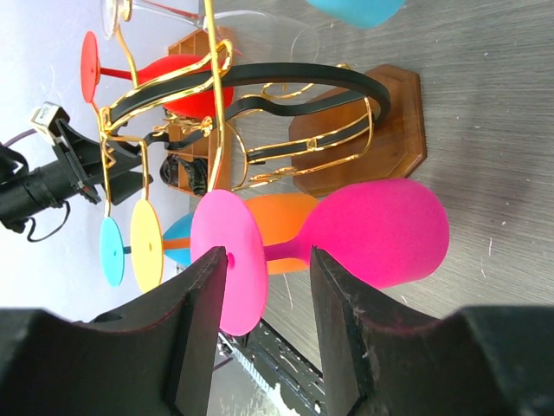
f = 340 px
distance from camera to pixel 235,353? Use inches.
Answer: 28.9
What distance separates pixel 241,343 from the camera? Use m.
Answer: 0.707
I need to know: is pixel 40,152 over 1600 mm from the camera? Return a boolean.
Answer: false
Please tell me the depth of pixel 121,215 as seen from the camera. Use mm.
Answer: 882
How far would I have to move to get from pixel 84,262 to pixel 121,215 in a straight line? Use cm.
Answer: 14.9
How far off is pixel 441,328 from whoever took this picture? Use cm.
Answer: 4.1
